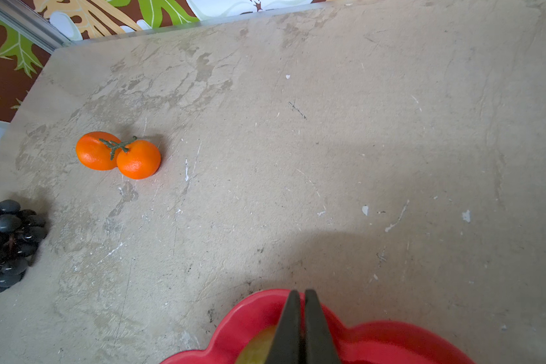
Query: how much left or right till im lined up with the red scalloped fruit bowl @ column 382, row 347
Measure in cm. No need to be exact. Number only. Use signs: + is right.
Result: 4
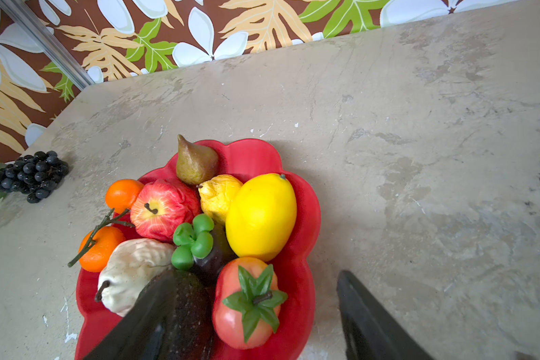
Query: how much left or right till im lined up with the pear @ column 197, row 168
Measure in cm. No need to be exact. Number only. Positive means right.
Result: -6
